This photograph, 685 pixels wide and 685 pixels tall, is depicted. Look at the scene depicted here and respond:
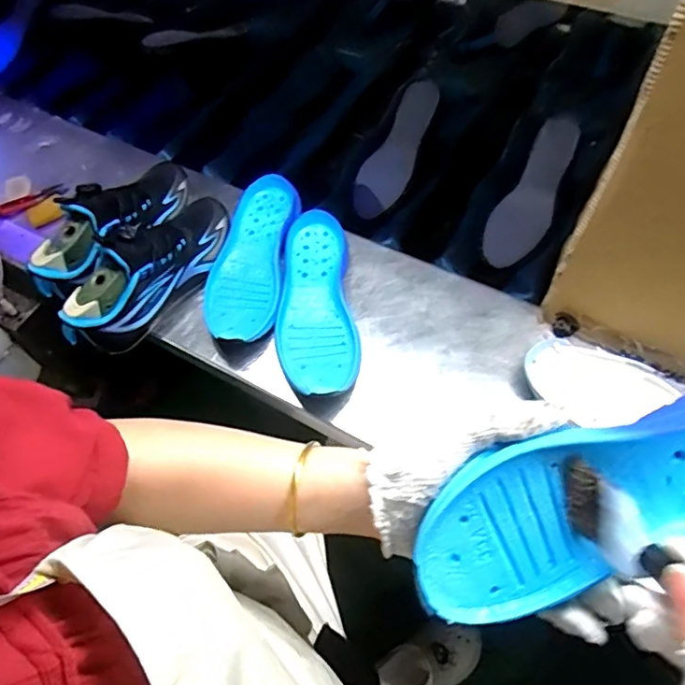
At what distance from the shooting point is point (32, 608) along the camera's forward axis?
0.206 m

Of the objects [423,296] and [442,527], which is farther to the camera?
[423,296]

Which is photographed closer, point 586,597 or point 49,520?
point 49,520

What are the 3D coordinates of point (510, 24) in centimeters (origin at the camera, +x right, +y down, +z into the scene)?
(27.1, -51.4, 88.1)

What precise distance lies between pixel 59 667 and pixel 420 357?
18.44 inches

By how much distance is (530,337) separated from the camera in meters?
0.619

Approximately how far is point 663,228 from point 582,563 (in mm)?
317

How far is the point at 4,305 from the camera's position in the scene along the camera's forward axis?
2.327 feet

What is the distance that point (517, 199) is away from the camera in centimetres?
73.2

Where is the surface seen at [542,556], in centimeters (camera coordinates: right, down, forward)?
(11.3, 12.1, 31.8)

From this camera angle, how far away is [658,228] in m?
0.488

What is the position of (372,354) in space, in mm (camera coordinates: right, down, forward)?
(33, 13, 617)

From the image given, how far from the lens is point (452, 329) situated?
625mm

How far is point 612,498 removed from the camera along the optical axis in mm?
298

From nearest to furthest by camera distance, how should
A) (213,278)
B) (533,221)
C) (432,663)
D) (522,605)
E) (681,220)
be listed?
1. (522,605)
2. (681,220)
3. (213,278)
4. (533,221)
5. (432,663)

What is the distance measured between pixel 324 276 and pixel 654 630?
46.8 cm

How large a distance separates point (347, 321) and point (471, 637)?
30.19 inches

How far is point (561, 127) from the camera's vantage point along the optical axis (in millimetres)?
723

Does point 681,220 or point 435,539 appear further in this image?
point 681,220

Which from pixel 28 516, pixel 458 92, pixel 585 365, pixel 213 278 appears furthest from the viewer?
pixel 458 92

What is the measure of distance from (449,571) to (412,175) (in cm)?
57.8

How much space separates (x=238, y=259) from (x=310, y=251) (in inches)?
3.47

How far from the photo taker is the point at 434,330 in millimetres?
624
